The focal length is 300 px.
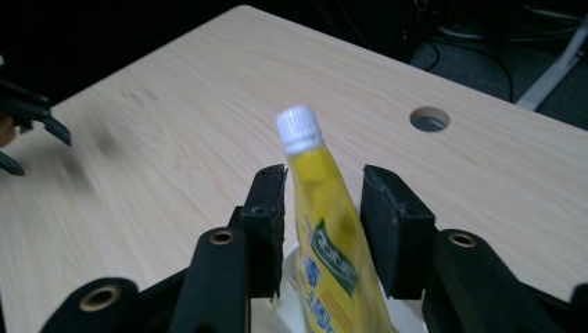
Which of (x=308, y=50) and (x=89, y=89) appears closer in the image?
(x=308, y=50)

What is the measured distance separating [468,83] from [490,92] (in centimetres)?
10.0

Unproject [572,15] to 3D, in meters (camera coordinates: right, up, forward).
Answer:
(1.294, 0.699, 1.400)

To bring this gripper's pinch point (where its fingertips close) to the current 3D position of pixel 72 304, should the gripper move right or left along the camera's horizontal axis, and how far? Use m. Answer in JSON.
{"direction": "left", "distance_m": 0.047}

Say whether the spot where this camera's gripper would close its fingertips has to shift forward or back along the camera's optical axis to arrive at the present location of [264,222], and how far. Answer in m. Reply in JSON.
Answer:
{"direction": "back", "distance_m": 0.040}

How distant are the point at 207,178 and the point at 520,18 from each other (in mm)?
1786

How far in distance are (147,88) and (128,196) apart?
249mm

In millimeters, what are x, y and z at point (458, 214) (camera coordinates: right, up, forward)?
(167, -49, 305)

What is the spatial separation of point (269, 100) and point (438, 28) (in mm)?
1498

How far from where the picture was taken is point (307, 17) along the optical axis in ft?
4.961

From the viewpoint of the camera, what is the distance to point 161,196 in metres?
0.391

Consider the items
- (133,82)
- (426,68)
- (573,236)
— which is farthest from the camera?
(426,68)

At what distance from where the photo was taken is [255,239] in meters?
0.074

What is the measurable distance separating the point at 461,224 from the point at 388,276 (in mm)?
262

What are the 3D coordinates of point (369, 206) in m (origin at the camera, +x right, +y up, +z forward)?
(0.023, -0.012, 0.093)

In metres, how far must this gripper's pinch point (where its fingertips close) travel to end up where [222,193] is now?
0.282

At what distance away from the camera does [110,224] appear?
378mm

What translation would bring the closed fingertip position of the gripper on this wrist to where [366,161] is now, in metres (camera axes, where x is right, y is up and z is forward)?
(0.080, 0.012, 0.253)

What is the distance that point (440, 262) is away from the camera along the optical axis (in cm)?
6.5

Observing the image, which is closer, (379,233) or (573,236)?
(379,233)

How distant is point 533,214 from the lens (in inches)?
11.47

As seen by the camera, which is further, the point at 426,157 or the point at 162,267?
the point at 426,157

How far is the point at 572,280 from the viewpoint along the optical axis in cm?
25.2

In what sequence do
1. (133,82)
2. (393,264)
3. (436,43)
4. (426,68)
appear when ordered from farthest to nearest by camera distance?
(436,43), (426,68), (133,82), (393,264)

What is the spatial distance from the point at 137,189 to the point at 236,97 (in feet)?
0.666

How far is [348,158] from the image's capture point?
0.373 meters

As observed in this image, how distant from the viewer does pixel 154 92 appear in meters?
0.547
